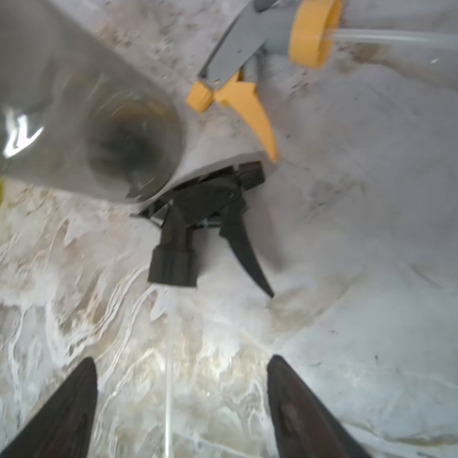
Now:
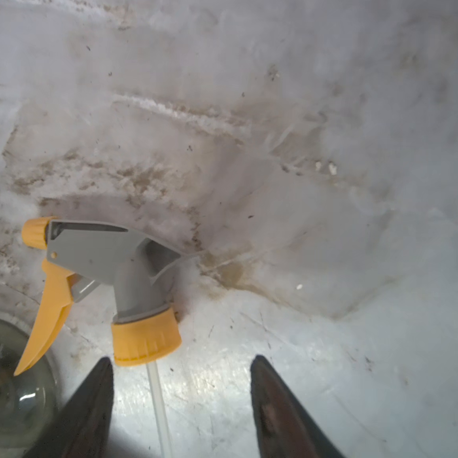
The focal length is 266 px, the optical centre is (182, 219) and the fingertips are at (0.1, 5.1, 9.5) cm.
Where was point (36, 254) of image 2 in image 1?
[191, 33]
